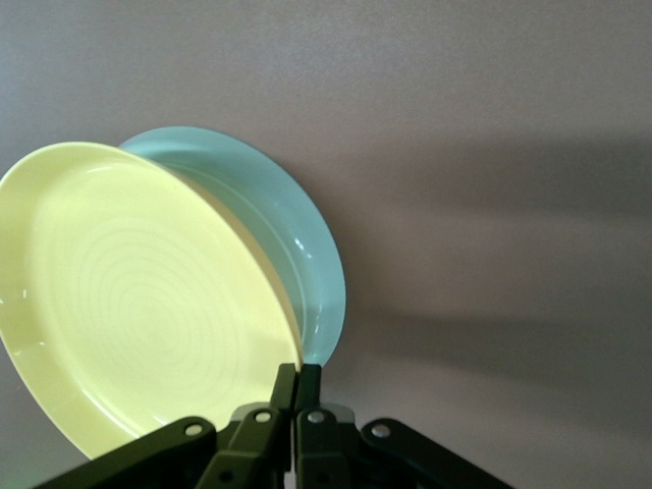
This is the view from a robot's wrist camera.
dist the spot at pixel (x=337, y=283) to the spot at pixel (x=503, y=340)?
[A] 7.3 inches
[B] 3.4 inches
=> B
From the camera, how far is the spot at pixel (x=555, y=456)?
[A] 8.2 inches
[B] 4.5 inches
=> A
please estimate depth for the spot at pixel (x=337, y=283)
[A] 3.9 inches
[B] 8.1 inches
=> B
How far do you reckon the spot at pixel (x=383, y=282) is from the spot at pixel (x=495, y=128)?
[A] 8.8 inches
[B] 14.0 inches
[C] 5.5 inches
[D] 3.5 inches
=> D
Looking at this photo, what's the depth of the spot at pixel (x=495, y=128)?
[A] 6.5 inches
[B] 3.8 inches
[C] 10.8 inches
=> A
